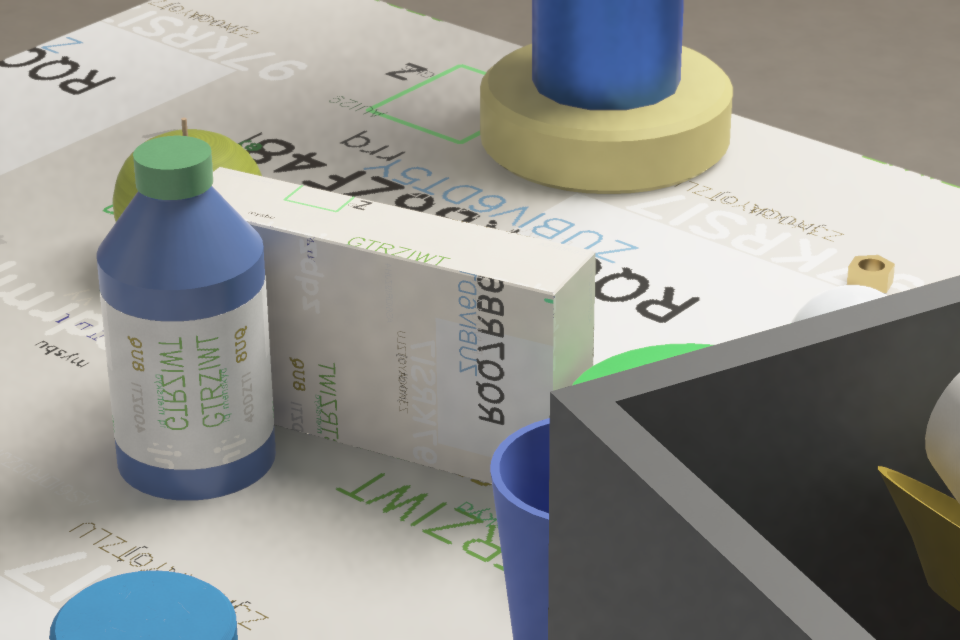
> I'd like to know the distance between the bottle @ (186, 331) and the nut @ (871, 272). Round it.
14 inches
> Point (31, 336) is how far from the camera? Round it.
42 inches
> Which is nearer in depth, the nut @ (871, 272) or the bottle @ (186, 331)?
the bottle
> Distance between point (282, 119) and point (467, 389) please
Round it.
14 inches
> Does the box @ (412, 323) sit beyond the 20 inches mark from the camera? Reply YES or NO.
YES
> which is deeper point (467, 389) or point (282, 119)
point (282, 119)
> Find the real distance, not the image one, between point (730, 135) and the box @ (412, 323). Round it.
14 inches
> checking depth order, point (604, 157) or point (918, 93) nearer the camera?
point (604, 157)
